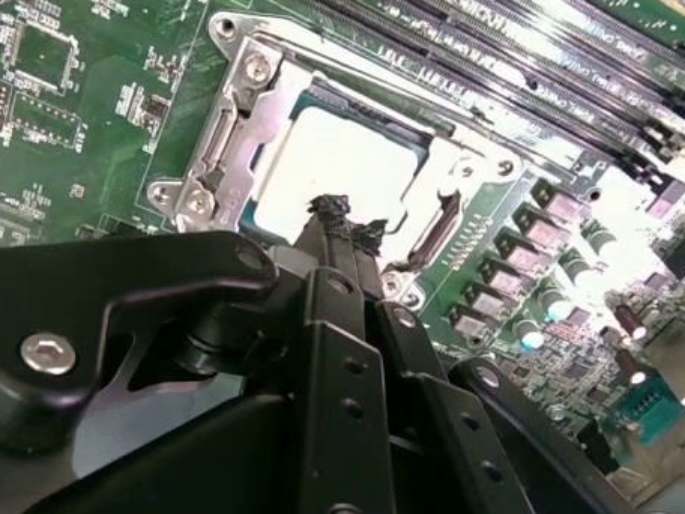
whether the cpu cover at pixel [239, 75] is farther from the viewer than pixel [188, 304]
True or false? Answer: True
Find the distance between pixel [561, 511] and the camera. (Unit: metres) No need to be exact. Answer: Somewhere near 0.10 m.
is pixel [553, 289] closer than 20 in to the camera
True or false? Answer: True
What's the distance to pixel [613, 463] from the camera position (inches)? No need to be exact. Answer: 9 in.
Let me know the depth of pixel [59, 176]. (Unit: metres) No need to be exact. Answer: 0.19 m from the camera.
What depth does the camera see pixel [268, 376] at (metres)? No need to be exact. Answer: Its depth is about 0.10 m.
